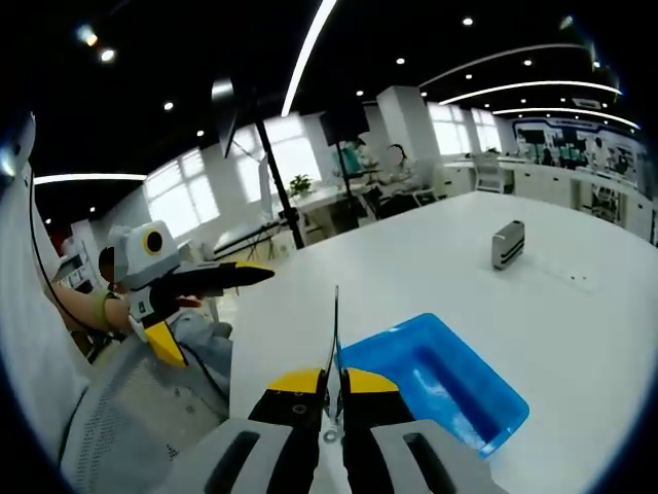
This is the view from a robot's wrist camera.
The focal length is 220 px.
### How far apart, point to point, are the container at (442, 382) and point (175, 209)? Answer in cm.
Approximately 469.3 centimetres.

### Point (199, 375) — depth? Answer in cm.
Approximately 23.1 centimetres.

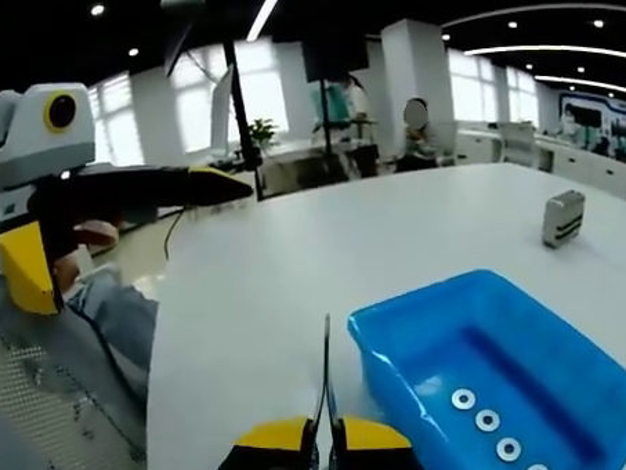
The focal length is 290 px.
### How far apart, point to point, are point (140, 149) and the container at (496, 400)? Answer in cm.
Approximately 439.6 centimetres.

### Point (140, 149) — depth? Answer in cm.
Approximately 346.6 centimetres.

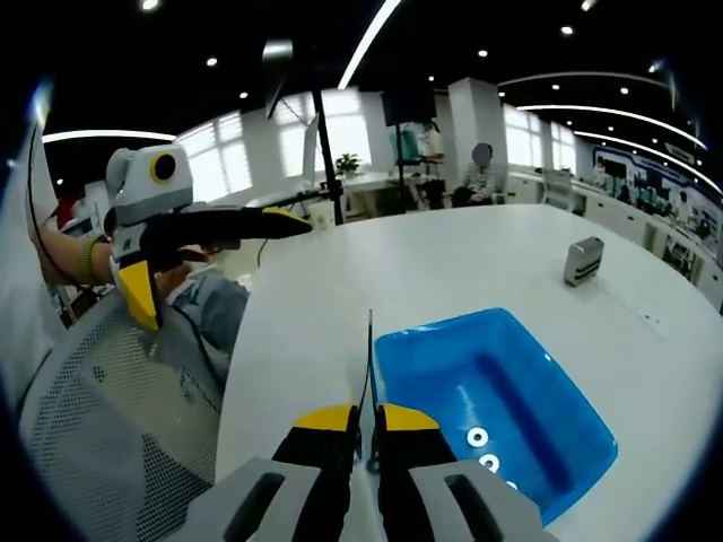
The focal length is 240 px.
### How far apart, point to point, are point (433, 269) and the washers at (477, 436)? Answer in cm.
Approximately 28.0 centimetres.

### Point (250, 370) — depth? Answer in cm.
Approximately 22.6 centimetres.

